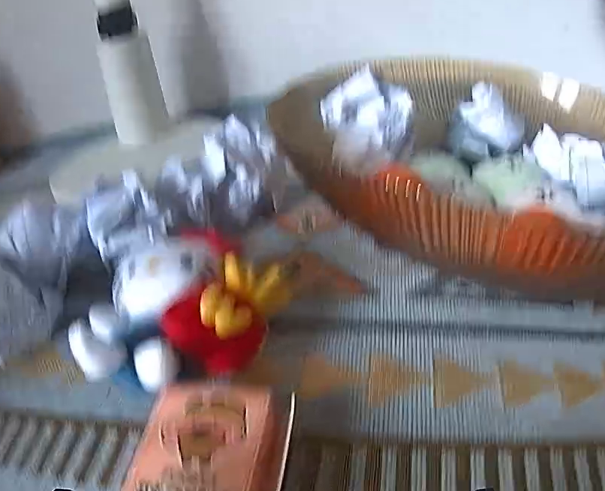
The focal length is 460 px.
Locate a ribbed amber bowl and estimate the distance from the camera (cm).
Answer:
(528, 238), 13.9 cm

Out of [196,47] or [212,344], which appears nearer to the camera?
[212,344]

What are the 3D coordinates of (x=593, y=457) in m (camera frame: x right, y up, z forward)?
(0.111, -0.070, 0.134)

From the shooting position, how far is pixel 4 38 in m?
0.413

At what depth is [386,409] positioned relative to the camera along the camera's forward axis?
16.2 centimetres

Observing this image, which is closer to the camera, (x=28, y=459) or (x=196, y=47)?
(x=28, y=459)

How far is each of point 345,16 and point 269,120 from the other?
0.229m

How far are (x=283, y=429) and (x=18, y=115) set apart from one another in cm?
51.9

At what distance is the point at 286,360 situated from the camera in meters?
0.186

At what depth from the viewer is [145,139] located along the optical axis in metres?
0.392

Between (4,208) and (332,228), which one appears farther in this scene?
(4,208)

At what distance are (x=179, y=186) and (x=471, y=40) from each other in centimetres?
31.2

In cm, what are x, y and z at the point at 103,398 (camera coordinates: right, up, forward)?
(-8.4, -6.2, 17.4)

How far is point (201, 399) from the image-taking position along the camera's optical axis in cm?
14.6

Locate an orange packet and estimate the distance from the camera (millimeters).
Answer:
(202,477), 121 millimeters

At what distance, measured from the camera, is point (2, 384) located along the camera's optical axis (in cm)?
18.5

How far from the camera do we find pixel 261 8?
39.6 centimetres

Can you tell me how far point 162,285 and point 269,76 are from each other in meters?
0.315

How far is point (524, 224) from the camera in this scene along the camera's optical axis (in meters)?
0.136
